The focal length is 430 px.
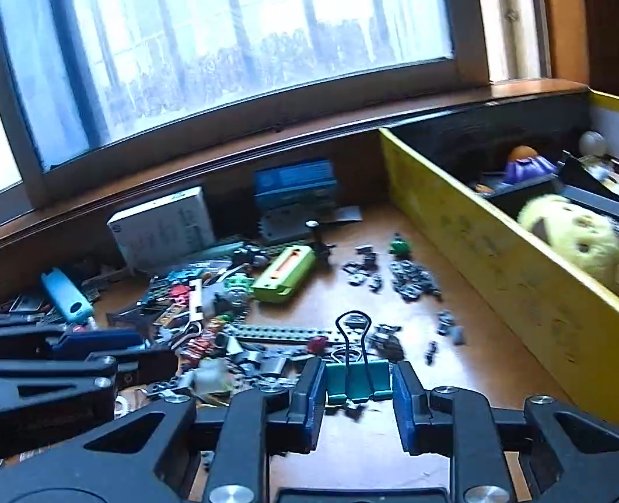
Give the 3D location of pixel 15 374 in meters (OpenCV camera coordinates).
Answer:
(-0.121, 0.048, 0.141)

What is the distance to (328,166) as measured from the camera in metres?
0.510

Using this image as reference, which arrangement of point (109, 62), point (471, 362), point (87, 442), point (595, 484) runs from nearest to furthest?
point (595, 484), point (87, 442), point (471, 362), point (109, 62)

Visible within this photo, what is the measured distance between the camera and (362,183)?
0.526 meters

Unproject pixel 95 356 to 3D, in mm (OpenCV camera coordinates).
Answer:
(-100, 47, 179)

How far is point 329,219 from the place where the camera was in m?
0.503

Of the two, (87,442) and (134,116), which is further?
(134,116)

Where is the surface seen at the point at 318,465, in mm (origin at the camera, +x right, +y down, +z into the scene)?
(3, 126, 233)

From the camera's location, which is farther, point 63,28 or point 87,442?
point 63,28

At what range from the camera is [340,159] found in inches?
20.20

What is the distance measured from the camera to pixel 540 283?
215 millimetres

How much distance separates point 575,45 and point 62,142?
792 mm

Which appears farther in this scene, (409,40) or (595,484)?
(409,40)

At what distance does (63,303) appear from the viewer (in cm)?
46.1

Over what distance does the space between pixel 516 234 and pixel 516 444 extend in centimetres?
17.2

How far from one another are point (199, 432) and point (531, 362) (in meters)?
0.241

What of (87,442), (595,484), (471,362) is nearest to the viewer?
(595,484)

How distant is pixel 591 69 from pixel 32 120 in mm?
839

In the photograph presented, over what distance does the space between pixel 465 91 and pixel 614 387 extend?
49.6 cm

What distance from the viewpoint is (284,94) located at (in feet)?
1.881

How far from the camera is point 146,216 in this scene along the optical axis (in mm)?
488

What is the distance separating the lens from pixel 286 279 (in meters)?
0.391

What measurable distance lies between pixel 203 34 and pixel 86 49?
0.609 ft
